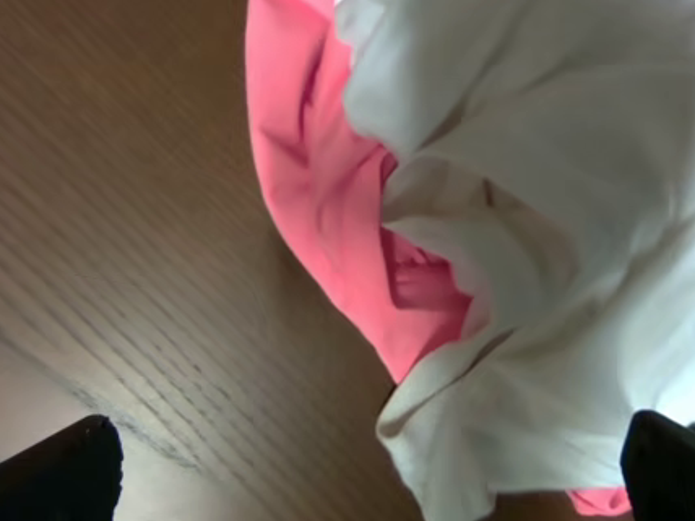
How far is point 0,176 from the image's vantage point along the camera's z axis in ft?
0.722

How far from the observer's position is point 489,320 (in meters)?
0.193

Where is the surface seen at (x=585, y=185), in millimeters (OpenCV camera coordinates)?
(79, -25, 173)

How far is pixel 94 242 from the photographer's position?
0.226 metres

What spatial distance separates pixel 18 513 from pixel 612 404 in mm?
188

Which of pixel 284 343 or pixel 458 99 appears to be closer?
pixel 458 99

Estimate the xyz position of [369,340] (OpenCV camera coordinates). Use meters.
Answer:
(0.010, 0.035, 0.231)

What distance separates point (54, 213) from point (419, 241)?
6.01 inches

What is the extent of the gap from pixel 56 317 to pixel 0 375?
0.107ft

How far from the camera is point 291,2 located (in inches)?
8.04

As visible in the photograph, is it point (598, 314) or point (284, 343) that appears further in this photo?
point (284, 343)

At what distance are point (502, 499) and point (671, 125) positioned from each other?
7.27 inches

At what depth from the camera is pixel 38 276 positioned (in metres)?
0.223

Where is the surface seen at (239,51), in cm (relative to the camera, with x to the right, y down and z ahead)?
(-4.7, -9.2, 23.0)

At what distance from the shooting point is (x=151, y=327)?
9.05 inches

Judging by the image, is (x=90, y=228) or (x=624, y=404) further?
(x=90, y=228)

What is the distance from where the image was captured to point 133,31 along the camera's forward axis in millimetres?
225

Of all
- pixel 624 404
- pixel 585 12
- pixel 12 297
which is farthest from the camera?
pixel 12 297

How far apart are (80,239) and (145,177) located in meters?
0.037

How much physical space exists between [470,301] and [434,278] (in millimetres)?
18

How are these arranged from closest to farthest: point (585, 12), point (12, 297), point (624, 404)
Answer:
point (585, 12) < point (624, 404) < point (12, 297)

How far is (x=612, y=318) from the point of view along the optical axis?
182mm

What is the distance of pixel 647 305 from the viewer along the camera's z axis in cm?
17.9
